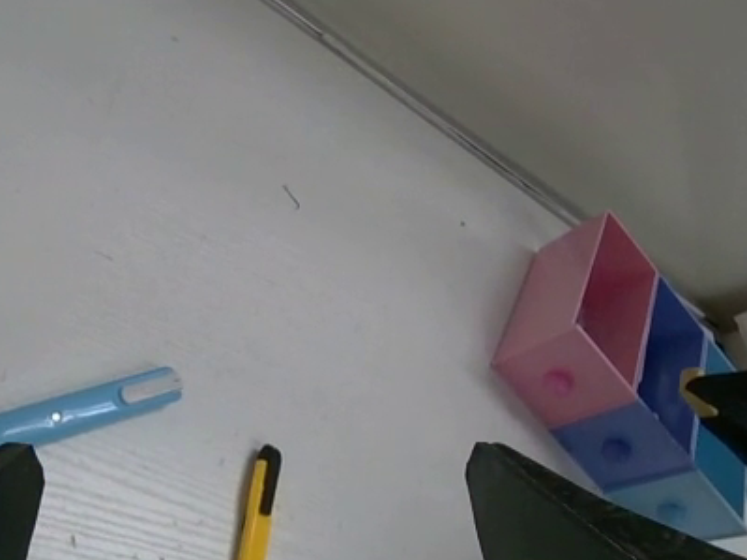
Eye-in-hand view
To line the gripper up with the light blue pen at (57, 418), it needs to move 9.2 centimeters left.
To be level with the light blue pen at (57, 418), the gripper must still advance 10.9 centimeters.
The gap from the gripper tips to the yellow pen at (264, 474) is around 23.4 centimeters.
